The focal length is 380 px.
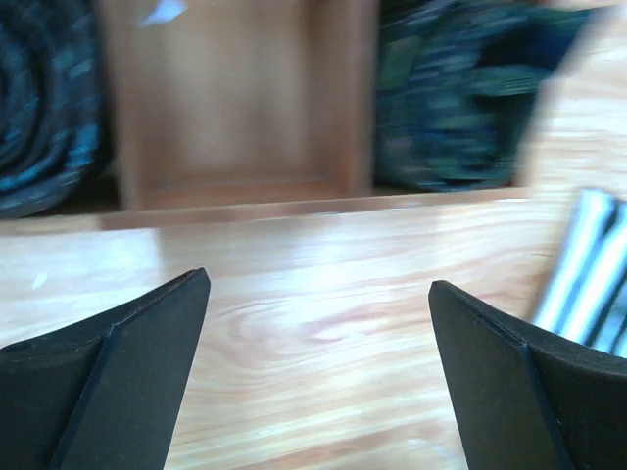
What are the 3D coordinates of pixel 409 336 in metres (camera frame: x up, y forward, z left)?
(-0.063, 0.247, -0.058)

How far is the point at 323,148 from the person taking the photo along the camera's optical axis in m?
0.20

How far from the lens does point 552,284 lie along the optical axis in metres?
0.27

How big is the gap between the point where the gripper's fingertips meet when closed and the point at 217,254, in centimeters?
6.9

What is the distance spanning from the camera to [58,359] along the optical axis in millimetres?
66

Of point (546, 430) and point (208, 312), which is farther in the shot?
point (208, 312)

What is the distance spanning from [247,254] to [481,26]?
143 mm

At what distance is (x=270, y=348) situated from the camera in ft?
0.72

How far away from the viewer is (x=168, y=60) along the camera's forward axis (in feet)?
0.54

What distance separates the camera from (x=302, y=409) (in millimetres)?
239

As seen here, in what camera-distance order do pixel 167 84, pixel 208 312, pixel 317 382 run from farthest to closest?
pixel 317 382
pixel 208 312
pixel 167 84

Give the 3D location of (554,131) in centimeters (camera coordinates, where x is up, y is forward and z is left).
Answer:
(6.6, 23.3, -14.5)

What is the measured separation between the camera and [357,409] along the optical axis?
0.827ft

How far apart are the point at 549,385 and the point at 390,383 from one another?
194mm

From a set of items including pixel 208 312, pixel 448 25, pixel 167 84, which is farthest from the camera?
pixel 208 312

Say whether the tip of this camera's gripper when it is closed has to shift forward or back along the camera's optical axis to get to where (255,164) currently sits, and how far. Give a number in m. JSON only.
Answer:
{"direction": "forward", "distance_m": 0.038}

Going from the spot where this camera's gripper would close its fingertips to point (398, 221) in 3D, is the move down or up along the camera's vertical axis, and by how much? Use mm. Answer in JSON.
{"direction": "up", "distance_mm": 28}

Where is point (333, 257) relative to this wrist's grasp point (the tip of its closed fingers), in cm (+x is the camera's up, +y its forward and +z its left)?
(0.8, 6.5, -0.9)

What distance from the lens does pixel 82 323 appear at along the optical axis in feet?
0.30

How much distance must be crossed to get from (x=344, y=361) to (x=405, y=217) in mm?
96

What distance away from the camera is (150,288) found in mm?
190

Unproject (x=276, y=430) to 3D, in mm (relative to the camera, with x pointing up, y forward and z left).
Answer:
(-120, 238, 27)

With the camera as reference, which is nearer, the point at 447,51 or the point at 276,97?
the point at 447,51

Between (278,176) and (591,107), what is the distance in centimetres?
20.2

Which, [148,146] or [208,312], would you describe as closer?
[148,146]

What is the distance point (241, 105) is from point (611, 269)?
287mm

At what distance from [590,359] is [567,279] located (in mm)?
233
